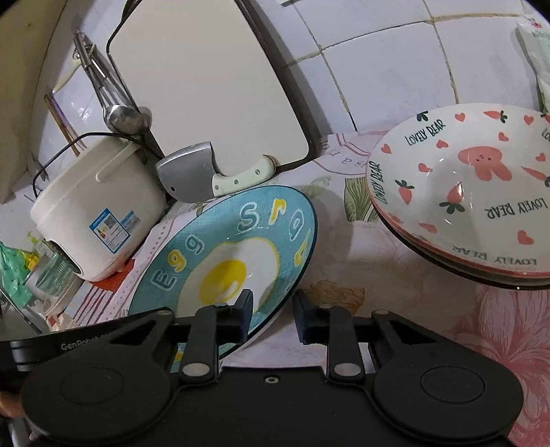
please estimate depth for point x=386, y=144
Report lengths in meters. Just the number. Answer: 0.185
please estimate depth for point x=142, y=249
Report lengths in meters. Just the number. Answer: 0.395
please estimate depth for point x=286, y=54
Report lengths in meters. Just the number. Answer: 0.270
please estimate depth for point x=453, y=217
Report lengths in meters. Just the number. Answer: 0.132
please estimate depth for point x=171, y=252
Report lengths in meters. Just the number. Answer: 0.241
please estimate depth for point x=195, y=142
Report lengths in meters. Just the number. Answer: 0.372
